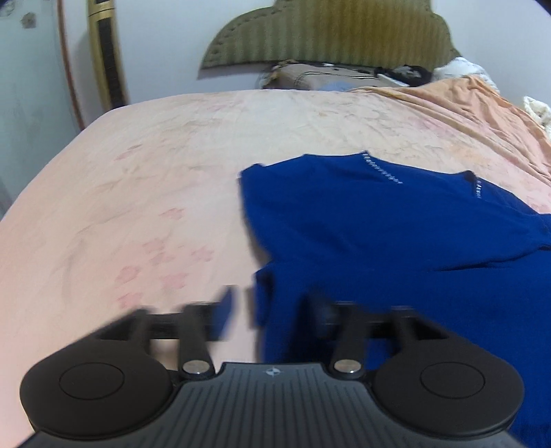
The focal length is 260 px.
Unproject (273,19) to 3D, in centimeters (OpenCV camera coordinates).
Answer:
(0.4, -108.6, 100.9)

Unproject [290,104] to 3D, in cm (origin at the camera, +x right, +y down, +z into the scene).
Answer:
(3.9, -26.5, 50.5)

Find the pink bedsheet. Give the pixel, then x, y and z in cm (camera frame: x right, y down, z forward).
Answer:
(155, 165), at (-16.0, -8.6, 31.8)

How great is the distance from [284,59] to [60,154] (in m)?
1.224

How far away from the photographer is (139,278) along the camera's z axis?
7.53 inches

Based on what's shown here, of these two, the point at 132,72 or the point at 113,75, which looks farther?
the point at 132,72

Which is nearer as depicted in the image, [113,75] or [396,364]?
[396,364]

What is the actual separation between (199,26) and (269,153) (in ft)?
3.847

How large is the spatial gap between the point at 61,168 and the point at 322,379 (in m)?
0.494

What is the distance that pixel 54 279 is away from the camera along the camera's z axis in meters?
0.179

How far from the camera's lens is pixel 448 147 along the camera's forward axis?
39.0 cm

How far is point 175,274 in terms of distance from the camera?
19.6cm

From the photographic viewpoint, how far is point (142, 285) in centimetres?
18.7

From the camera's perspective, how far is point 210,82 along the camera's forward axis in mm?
1201

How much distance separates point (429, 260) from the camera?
19.7 centimetres

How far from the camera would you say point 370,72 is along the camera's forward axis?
1154 millimetres

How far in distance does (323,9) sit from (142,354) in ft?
5.200

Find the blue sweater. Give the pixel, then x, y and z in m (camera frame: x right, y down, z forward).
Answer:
[378,224], at (0.100, -0.004, 0.226)

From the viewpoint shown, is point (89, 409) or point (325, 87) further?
point (325, 87)
